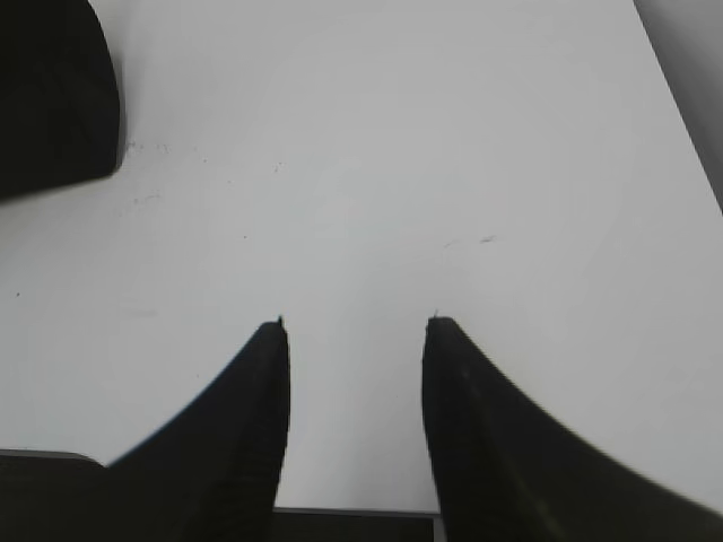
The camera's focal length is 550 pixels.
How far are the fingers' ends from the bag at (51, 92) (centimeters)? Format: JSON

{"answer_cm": 30}

